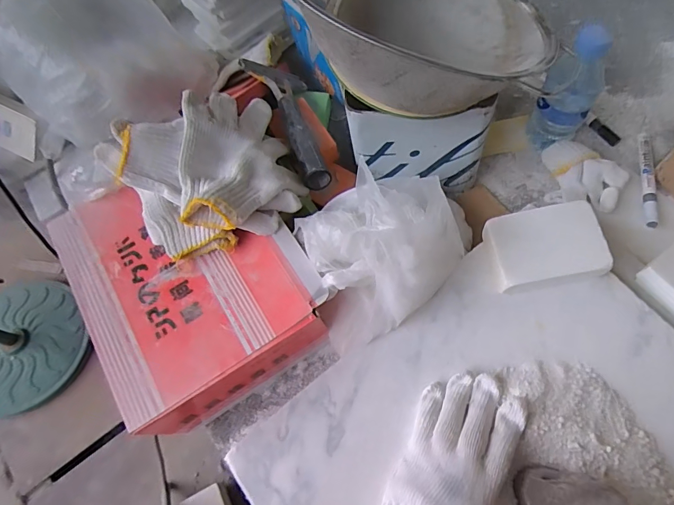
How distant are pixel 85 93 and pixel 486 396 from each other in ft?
1.706

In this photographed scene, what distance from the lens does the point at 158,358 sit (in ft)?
1.316

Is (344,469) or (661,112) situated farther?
(661,112)

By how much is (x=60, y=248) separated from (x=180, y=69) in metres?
0.283

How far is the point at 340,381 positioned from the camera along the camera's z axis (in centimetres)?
42.6

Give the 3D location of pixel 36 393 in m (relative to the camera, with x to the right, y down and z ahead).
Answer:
(-0.826, 0.391, 1.264)

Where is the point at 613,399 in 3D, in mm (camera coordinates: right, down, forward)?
(259, 138, 375)

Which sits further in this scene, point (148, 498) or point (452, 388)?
point (148, 498)

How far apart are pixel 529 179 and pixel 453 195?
0.104 m

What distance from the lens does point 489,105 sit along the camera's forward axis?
39.8cm

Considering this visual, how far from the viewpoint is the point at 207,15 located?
0.607 metres

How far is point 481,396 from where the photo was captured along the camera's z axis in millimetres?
383

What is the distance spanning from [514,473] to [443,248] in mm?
208

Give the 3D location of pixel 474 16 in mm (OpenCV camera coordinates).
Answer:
(138, -237, 414)

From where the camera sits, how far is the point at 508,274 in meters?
0.405

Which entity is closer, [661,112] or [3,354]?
[661,112]

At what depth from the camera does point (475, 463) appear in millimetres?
346

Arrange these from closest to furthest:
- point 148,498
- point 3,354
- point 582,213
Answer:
point 582,213, point 148,498, point 3,354

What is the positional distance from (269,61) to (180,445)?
105.0 centimetres

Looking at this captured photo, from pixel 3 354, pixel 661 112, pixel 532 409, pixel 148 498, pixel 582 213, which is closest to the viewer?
pixel 532 409

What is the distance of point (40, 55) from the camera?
0.474 metres

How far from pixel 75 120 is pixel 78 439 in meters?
1.073

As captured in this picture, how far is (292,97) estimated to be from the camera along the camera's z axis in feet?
1.772
